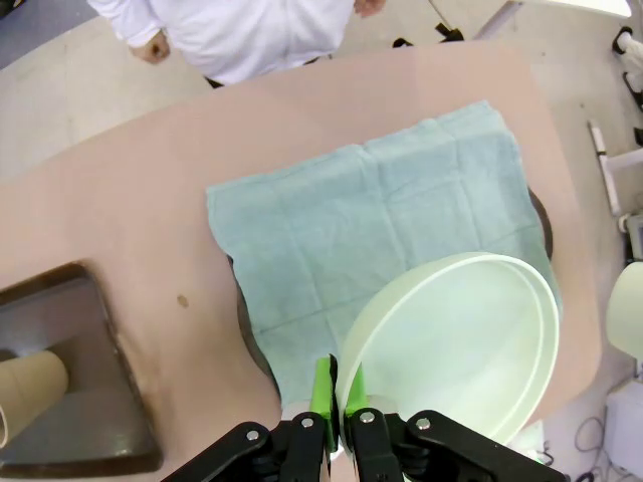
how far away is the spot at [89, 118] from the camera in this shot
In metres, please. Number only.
1.083

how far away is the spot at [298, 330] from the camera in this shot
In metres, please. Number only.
0.418

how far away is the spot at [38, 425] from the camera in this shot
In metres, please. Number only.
0.350

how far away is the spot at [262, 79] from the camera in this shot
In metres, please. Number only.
0.426

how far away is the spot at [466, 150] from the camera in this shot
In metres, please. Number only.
0.474

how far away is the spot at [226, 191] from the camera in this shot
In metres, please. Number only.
0.402

